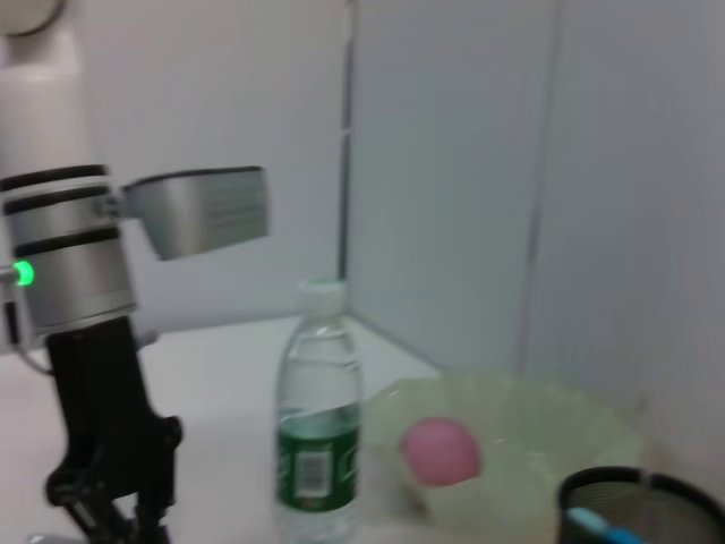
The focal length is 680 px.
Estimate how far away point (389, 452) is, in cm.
49.2
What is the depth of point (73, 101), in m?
0.342
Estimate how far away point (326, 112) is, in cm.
93.2
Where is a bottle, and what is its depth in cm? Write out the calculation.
Location: (321, 376)
Edge pixels: (277, 411), (359, 412)
Apparent span = sqrt((359 - 277)^2 + (412 - 411)^2) = 82 px
Physical span: about 5.4 cm
Distance = focal length * physical span / apparent span = 680 * 5.4 / 82 = 44.8 cm
